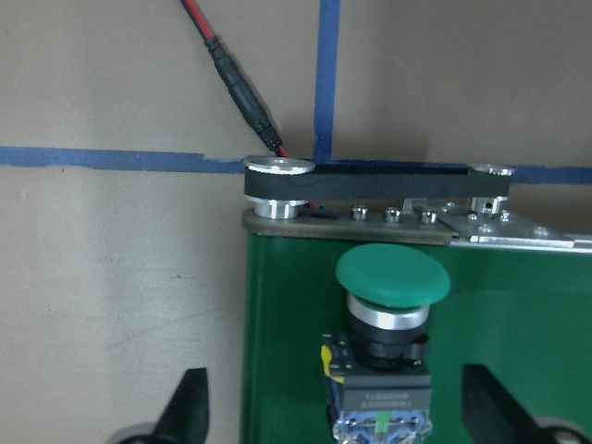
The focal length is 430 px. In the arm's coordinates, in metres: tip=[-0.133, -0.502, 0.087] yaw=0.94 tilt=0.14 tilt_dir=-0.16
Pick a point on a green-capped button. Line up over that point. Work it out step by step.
Green-capped button: pixel (389, 275)
Going straight down, the gripper lands at: (331, 377)
Gap right in the image: about 0.021 m
Gap up in the image: about 0.039 m
Image right, in the arm's axes = (cos(yaw), sin(yaw)) = (cos(0.94), sin(0.94)) = (0.590, 0.808)
Image up, in the arm's axes = (-sin(yaw), cos(yaw)) = (-0.808, 0.590)
Move = gap right * image right + gap up * image up = 0.021 * (0.590, 0.808) + 0.039 * (-0.808, 0.590) = (-0.019, 0.040) m
Goal = tip + move = (-0.133, -0.502) + (-0.019, 0.040) = (-0.152, -0.462) m
Length of the move = sqrt((-0.019)^2 + 0.040^2) = 0.044 m
Lined up before the move (within 0.02 m)? 0.044 >= 0.02, so no
